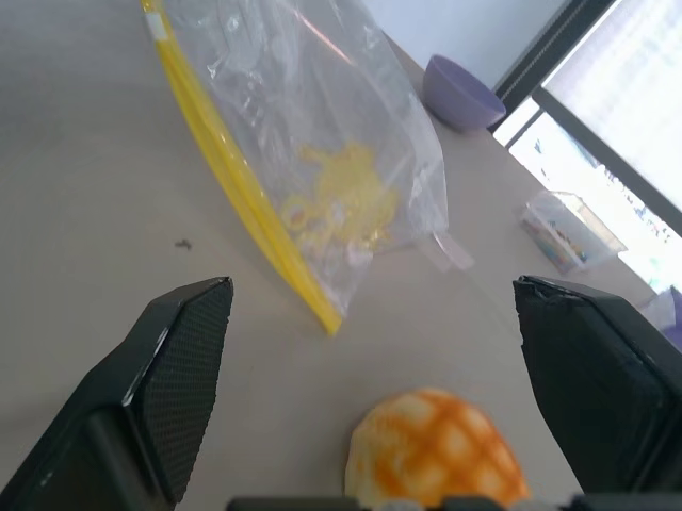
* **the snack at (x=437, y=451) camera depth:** 17.9 cm.
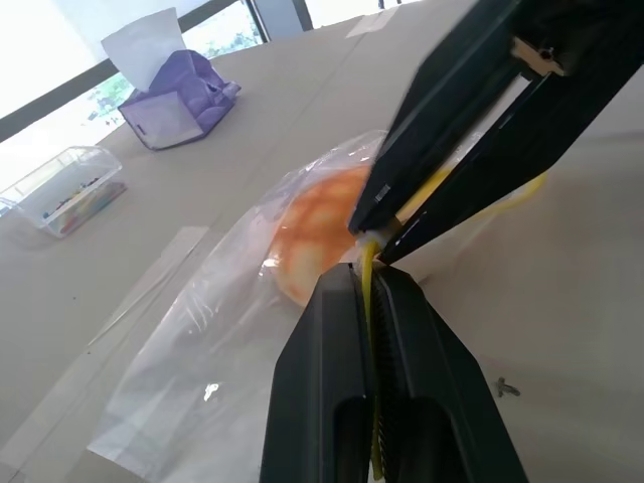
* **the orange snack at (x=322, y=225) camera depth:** 19.0 cm.
